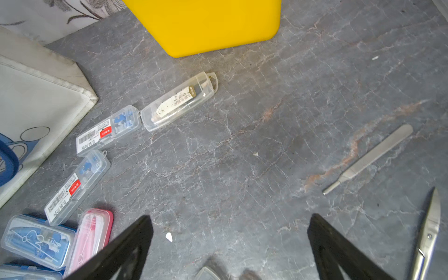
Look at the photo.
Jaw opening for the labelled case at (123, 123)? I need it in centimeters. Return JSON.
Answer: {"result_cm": 5}
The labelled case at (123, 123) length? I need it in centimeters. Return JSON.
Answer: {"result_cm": 13}
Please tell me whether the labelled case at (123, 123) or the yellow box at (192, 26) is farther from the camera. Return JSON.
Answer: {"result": "labelled case"}
